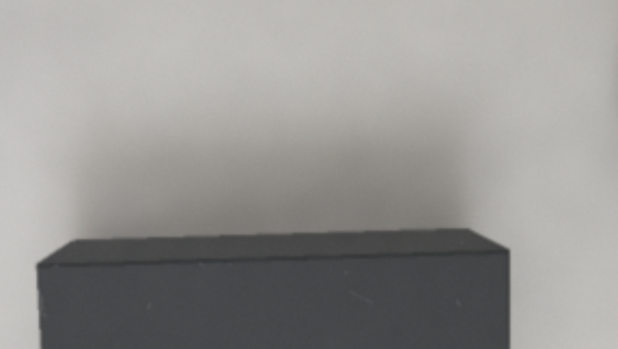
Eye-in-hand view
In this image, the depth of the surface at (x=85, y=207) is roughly 248mm.
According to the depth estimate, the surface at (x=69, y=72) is 247mm from the camera.
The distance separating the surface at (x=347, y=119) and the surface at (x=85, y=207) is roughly 63mm.
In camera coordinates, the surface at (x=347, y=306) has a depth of 208mm.
